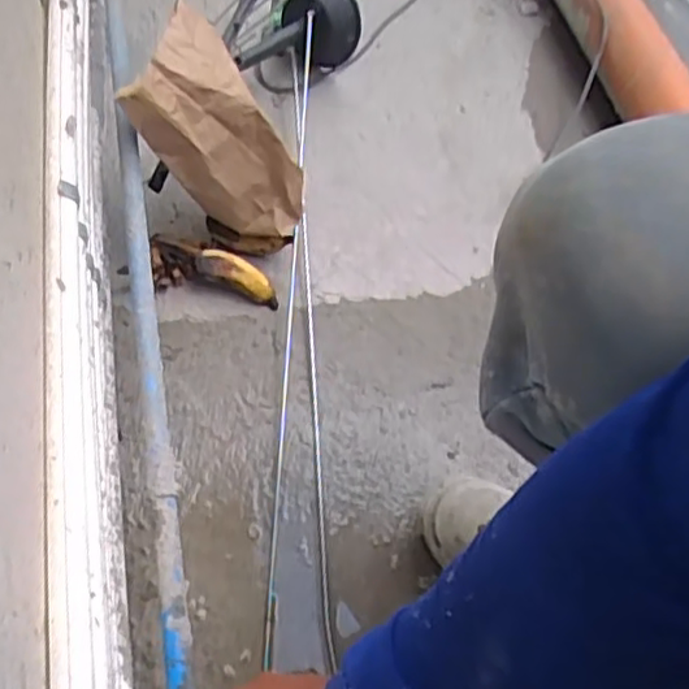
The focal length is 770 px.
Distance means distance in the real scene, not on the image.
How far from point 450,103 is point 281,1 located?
25.6 cm

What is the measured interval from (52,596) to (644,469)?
316 mm

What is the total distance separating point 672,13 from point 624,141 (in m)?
0.883

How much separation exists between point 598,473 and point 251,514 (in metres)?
0.435

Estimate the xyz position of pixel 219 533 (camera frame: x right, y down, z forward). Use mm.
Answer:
(-122, 181, 727)

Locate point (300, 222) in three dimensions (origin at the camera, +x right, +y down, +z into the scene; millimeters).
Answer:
(-51, -131, 841)

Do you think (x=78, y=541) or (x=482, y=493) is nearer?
(x=78, y=541)

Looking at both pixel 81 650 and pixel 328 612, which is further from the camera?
pixel 328 612

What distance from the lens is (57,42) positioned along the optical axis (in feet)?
2.012

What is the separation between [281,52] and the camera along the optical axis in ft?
3.181

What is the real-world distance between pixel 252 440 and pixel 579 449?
0.435 metres

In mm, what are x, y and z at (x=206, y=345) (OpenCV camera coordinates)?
(-150, 1, 816)

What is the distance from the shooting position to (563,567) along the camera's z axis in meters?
0.377

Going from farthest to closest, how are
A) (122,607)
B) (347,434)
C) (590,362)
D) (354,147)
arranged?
(354,147) > (347,434) > (122,607) > (590,362)

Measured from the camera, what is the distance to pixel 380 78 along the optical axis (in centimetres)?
102.6

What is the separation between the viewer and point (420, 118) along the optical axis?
3.314ft

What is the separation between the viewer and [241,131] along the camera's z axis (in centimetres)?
74.8

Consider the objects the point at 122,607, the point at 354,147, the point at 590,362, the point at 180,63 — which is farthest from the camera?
the point at 354,147

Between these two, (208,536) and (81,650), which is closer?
(81,650)

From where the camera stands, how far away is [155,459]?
0.598 m

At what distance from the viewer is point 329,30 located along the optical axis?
948 mm

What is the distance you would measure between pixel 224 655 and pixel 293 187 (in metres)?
0.463

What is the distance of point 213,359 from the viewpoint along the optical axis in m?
0.809
